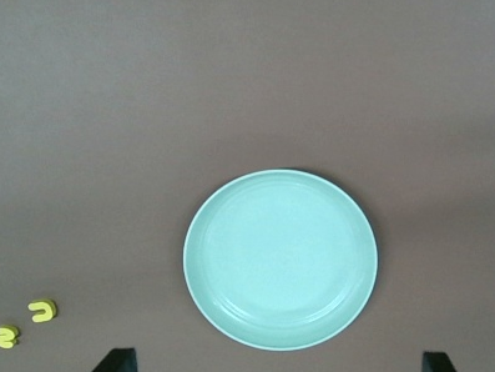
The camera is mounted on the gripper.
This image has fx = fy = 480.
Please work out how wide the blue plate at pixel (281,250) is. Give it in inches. I'd say 7.8 in.
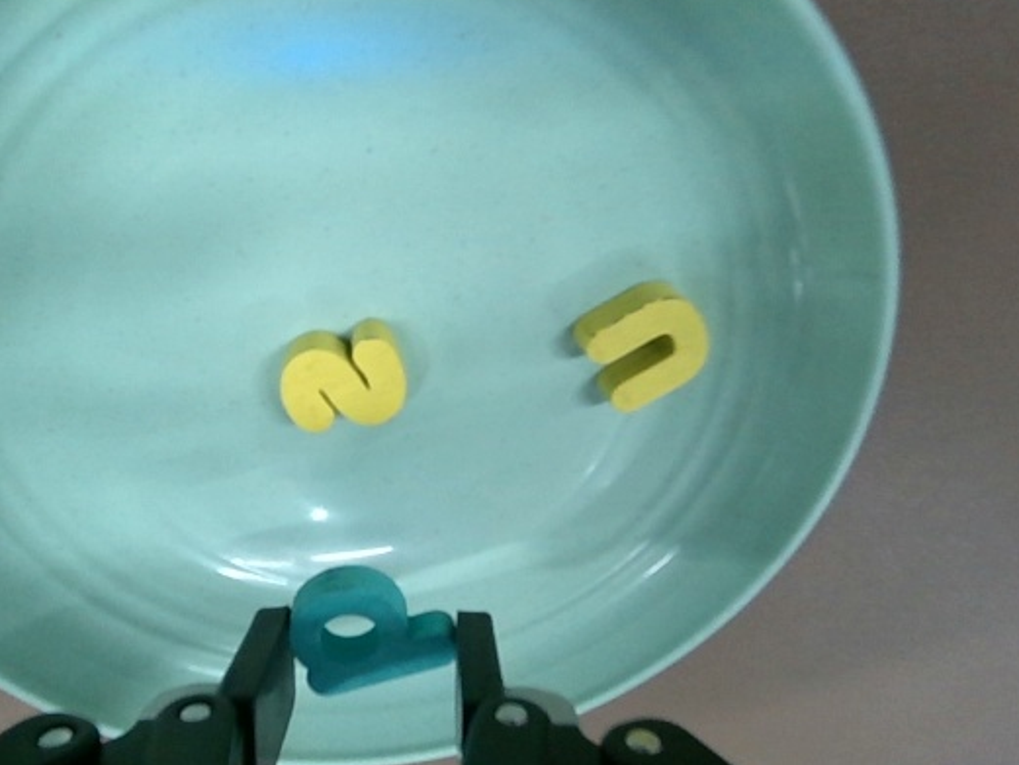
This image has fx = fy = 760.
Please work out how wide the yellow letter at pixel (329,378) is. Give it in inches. I'd say 0.7 in.
